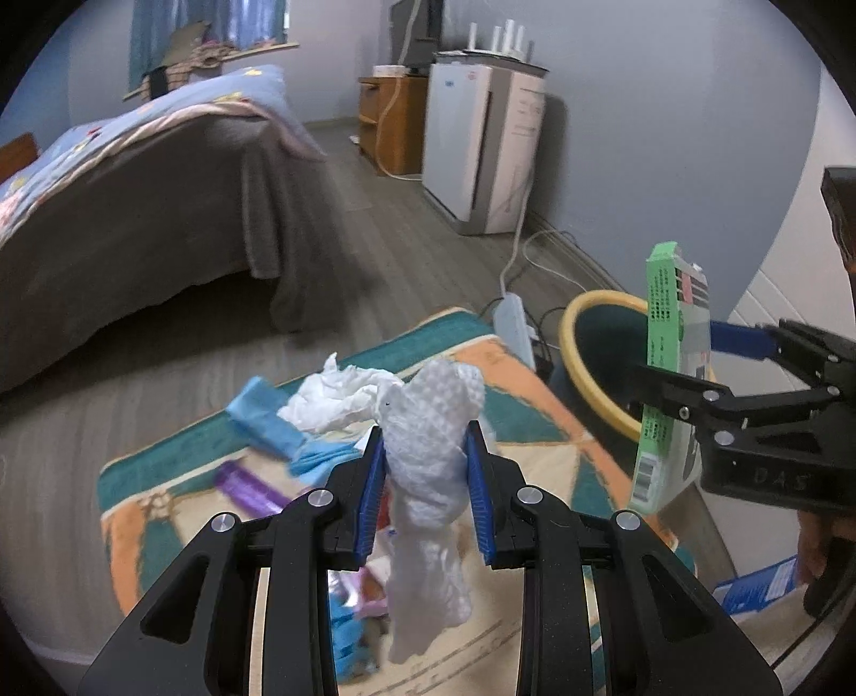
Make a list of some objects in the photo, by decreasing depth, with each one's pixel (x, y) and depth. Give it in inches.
wooden cabinet: [392, 114]; 45.7 in
white air purifier: [485, 115]; 28.7 in
white power strip: [509, 318]; 27.3 in
yellow-rimmed trash bin: [603, 333]; 18.4 in
blue cloth: [253, 411]; 10.0 in
purple wrapper: [245, 490]; 8.6 in
white crumpled tissue: [424, 421]; 4.3 in

